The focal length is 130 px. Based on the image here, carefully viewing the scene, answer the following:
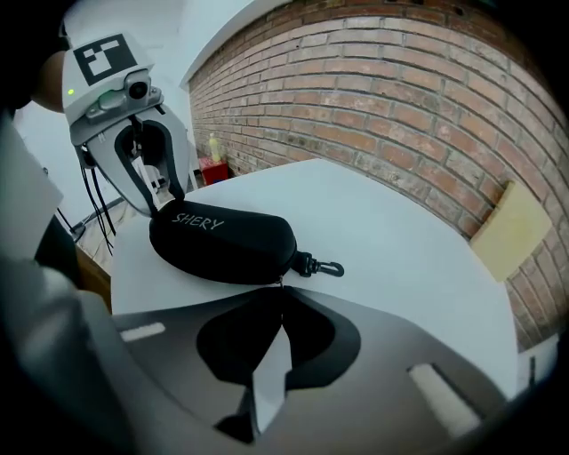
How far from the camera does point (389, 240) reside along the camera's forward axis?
0.606 ft

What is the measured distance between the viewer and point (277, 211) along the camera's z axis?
0.217 m

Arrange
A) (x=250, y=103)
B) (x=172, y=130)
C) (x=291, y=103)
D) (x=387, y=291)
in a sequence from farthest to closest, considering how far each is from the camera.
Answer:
(x=250, y=103)
(x=291, y=103)
(x=387, y=291)
(x=172, y=130)

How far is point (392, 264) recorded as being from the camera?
0.152 m

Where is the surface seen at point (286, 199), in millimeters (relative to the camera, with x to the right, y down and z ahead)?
(4, -43, 243)

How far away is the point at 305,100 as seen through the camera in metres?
0.398

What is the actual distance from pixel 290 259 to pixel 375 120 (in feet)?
1.479

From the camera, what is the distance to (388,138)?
0.285m

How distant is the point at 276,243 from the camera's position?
10.5cm

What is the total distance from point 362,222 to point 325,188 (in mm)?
115

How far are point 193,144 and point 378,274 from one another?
2512 mm

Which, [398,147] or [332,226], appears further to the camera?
[398,147]

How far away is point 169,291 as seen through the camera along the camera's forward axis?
107 millimetres

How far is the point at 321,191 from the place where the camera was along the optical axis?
10.93 inches

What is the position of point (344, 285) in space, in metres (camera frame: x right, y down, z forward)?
(0.065, 0.068, 0.131)

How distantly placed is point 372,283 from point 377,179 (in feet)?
1.194

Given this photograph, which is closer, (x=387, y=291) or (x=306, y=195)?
(x=387, y=291)
